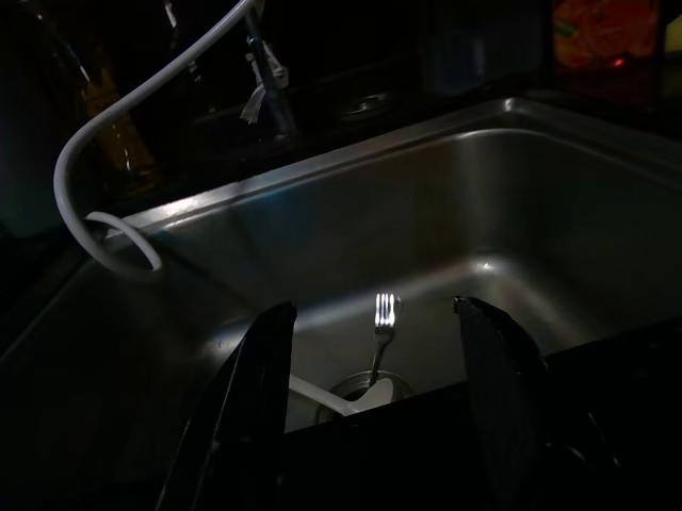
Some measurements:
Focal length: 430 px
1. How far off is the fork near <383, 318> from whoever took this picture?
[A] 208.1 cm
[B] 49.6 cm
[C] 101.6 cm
B
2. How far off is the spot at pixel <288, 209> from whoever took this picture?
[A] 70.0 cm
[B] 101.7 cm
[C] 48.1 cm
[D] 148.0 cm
C
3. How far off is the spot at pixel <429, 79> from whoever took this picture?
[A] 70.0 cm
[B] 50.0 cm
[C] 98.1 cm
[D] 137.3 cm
B
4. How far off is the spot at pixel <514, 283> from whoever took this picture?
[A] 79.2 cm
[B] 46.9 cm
B
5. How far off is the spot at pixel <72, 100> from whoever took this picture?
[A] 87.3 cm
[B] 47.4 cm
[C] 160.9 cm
B
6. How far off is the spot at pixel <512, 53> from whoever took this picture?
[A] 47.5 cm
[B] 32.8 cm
A
